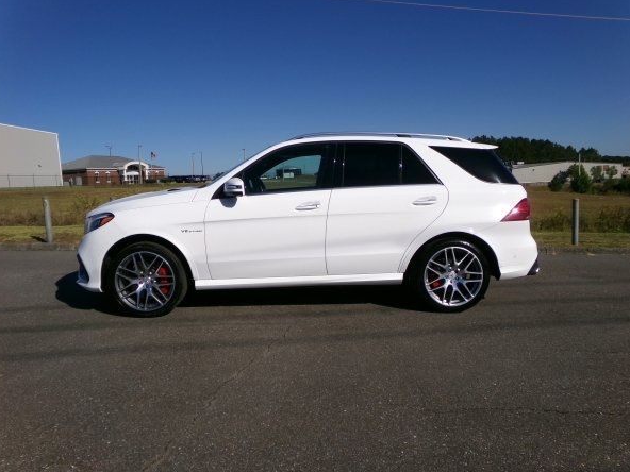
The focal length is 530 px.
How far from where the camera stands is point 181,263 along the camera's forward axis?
208 inches

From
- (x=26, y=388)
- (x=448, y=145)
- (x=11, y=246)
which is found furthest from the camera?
(x=11, y=246)

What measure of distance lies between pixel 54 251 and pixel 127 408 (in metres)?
7.87

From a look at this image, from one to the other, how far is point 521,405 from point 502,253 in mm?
2273

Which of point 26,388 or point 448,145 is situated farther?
point 448,145

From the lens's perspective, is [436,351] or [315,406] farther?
[436,351]

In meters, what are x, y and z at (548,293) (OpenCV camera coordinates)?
(2.76, 0.69, 6.31)

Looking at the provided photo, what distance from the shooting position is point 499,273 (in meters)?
5.45

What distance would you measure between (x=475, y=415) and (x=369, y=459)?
2.79 feet

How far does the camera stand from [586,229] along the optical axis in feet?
45.4

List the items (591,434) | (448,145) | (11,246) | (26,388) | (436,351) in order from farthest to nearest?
(11,246)
(448,145)
(436,351)
(26,388)
(591,434)

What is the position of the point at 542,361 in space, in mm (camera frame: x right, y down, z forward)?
(1762, 978, 4144)

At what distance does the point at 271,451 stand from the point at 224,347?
174 centimetres

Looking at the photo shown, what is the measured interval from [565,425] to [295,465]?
5.34 ft

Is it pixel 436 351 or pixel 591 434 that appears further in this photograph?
pixel 436 351

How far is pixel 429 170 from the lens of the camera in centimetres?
545

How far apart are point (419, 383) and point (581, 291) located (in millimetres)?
3650

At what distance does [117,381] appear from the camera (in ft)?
12.6

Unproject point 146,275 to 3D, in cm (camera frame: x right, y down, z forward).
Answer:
(-167, 40, 530)

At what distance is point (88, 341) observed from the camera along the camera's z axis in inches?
184

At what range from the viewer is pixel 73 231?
480 inches

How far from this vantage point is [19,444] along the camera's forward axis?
2962 mm

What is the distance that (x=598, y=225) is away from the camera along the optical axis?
13.8 m
